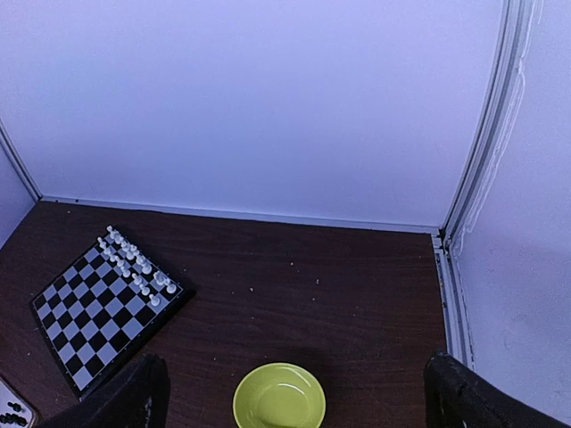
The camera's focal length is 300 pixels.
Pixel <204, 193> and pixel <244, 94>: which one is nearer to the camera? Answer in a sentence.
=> Depth-wise, of pixel <204, 193> and pixel <244, 94>, the nearer is pixel <244, 94>.
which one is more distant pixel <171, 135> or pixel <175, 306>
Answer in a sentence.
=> Of the pair pixel <171, 135> and pixel <175, 306>, the one farther out is pixel <171, 135>.
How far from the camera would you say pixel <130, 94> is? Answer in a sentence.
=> The distance from the camera to pixel <130, 94> comes out to 49.0 cm.
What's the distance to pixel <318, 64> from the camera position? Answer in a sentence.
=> The distance between the lens and pixel <318, 64> is 41.5 cm.
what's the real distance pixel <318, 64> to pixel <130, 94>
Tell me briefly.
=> Straight-line distance, pixel <318, 64> to pixel <130, 94>: 35.1 cm.
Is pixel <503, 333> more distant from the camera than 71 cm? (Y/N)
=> N.
